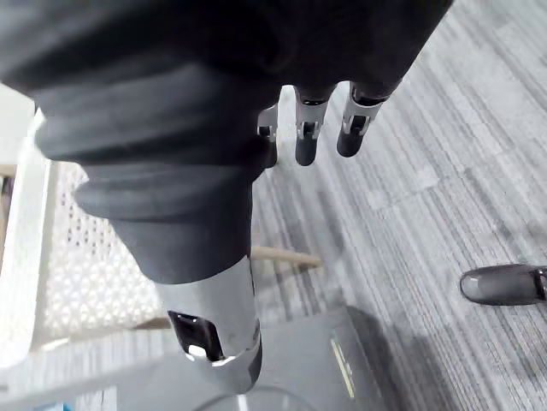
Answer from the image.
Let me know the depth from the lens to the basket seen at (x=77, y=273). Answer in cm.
28.7 centimeters or so.
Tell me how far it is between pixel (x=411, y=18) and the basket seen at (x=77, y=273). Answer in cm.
Approximately 35.3 centimeters.
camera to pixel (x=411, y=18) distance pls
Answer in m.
0.061 meters or so.
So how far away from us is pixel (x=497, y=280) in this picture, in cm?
Roughly 45.3 centimeters.
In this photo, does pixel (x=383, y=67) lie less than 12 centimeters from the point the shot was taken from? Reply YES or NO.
YES
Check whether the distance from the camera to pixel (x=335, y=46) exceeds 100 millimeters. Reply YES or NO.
NO
